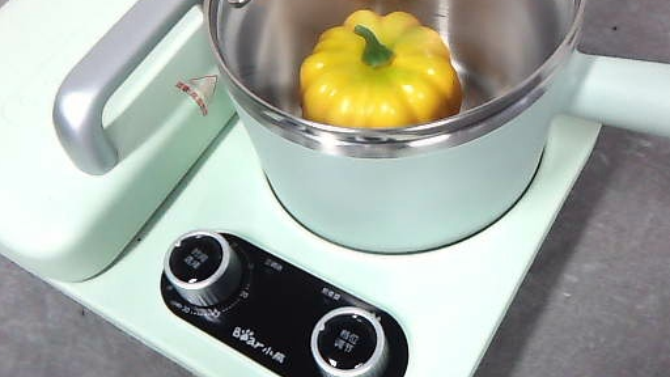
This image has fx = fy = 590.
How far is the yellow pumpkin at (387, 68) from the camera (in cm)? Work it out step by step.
Actual span ≈ 7.4 cm
Edge pixels: (300, 68), (453, 68)
Apparent span = 453 − 300 = 153 px
Distance = focal length × actual span ÷ apparent span = 590 × 7.4 ÷ 153 = 28.5 cm
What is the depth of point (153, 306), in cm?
29.7
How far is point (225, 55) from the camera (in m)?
0.247
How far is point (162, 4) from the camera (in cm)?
29.0
